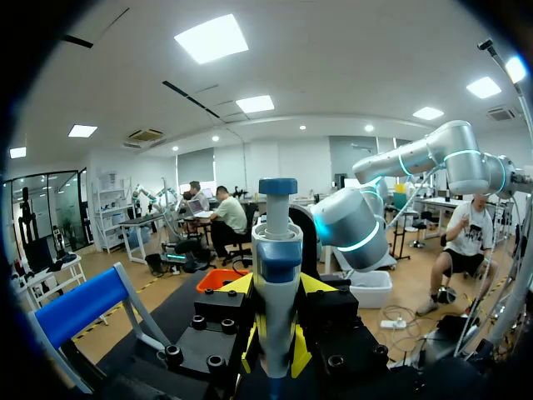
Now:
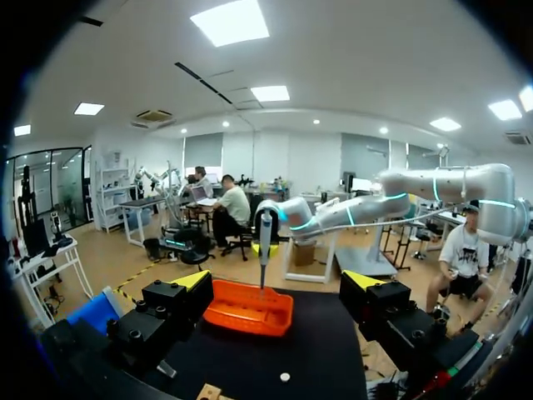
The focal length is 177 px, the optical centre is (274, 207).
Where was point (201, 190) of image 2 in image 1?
[197, 203]
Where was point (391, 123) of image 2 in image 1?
[376, 120]
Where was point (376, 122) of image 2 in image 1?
[361, 120]
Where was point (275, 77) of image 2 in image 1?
[258, 88]
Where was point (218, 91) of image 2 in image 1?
[205, 106]
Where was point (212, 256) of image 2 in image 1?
[213, 266]
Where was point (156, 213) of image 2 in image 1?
[155, 232]
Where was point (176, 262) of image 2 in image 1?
[178, 275]
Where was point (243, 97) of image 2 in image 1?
[230, 111]
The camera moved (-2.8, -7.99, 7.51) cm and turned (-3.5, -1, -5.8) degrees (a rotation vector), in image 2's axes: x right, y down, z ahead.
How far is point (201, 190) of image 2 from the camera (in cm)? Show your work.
In image 1: (197, 203)
Lens distortion: too large to triangulate
Depth by eye ≈ 262.5 cm
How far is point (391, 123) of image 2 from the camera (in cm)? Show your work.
In image 1: (376, 120)
Lens distortion: too large to triangulate
Depth by eye ≈ 299.5 cm
